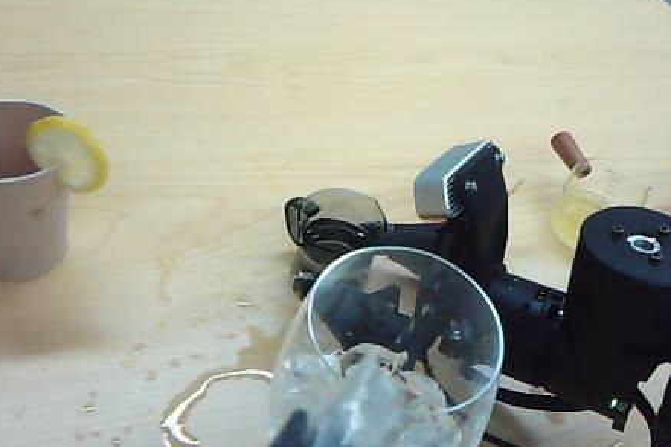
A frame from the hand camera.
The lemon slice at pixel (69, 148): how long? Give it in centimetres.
That's around 4.8 cm.

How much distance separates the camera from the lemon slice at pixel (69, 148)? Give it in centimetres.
The depth is 38.0 cm.

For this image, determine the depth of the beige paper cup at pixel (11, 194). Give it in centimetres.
Somewhere near 37.8 cm.

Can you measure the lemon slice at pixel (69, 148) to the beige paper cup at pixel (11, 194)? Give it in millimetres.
approx 39 mm

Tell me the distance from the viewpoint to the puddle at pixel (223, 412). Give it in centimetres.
I'd say 39.4 cm.

